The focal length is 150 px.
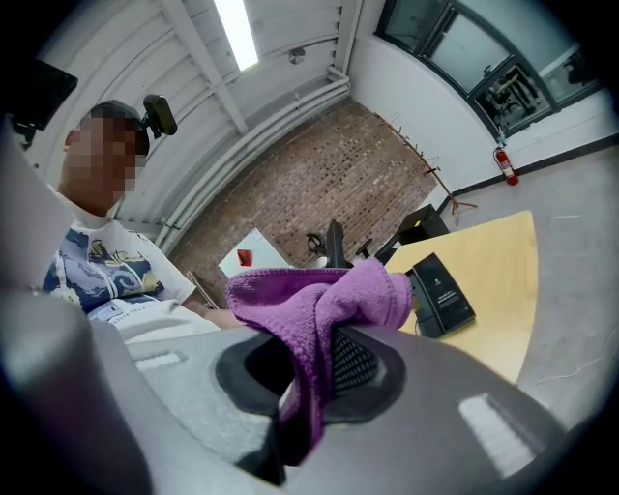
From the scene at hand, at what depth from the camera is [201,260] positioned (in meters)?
1.736

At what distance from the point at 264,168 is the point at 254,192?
1.182 feet

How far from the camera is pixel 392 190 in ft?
5.931

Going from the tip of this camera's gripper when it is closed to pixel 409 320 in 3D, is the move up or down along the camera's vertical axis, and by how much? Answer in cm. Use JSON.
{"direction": "down", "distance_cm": 14.1}

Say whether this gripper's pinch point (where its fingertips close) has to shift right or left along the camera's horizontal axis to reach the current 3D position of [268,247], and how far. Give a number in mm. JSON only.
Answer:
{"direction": "left", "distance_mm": 379}

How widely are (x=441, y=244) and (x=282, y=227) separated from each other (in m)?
1.603

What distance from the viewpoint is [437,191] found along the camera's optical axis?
179.7 centimetres

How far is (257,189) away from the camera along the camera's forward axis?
69.87 inches

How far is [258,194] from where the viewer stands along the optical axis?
5.822 ft

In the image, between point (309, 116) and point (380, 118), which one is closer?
point (380, 118)

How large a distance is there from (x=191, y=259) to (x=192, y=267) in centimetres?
11.1

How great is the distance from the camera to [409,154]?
70.77 inches

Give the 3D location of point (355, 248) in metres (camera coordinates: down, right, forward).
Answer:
(0.049, 0.528, 1.813)

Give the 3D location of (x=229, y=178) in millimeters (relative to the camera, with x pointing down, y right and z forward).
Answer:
(-903, -1134, 1724)

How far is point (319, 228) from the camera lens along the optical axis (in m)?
1.802

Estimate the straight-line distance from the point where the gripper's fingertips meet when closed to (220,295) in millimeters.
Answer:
2157

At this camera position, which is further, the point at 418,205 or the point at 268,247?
the point at 418,205

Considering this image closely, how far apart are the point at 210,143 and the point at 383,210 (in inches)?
94.61

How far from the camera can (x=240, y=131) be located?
4.551 feet

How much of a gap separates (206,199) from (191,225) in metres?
0.500

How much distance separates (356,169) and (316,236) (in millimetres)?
1299

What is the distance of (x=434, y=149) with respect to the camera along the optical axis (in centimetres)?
149.1

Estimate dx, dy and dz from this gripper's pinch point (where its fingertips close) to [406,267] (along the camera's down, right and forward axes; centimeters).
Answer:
(3.7, 38.2, 42.5)

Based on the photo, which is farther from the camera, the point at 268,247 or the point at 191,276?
the point at 191,276

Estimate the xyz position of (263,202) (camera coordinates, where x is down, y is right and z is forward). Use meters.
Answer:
(-0.544, -0.639, 1.776)
